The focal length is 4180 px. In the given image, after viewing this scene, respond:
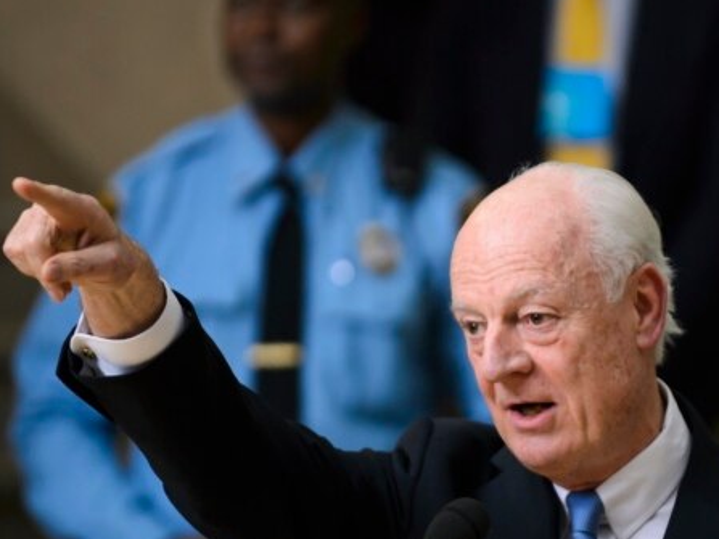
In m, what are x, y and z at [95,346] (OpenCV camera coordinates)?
(-0.27, 0.08, 4.36)

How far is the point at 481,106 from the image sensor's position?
8.22 meters

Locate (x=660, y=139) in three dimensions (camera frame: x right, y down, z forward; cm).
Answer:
(58, -25, 801)

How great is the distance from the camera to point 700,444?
4831mm

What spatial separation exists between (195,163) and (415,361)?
67 centimetres

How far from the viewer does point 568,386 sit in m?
4.57

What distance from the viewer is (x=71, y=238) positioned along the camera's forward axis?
13.6ft

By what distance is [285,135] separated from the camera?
25.7 feet

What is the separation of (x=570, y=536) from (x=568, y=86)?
3.45m

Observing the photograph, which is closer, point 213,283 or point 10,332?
point 213,283

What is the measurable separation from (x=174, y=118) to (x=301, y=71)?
8.46 ft

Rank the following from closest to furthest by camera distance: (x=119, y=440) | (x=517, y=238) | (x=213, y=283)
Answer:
1. (x=517, y=238)
2. (x=213, y=283)
3. (x=119, y=440)

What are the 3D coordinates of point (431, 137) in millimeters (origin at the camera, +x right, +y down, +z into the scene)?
(136, -247, 7832)

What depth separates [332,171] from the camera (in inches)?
299

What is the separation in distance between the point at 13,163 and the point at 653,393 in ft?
19.2

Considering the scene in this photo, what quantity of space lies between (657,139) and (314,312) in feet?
3.29

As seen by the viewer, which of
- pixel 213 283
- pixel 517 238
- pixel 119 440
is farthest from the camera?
pixel 119 440

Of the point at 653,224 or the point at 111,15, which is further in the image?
the point at 111,15

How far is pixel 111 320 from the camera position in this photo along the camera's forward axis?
430cm

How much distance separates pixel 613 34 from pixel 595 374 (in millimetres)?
3631

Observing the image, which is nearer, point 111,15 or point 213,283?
point 213,283

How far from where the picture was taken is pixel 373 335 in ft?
23.8

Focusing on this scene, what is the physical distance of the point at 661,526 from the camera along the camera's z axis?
473cm
